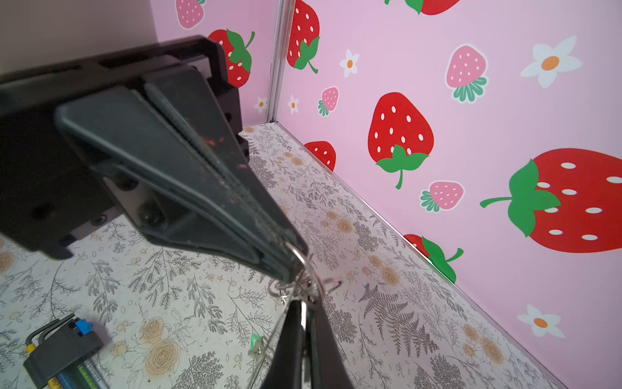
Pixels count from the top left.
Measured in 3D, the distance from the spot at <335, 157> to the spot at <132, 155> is 26.6 in.
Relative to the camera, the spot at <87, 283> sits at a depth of 13.4 in.
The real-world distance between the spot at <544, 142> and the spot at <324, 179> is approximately 18.4 in.
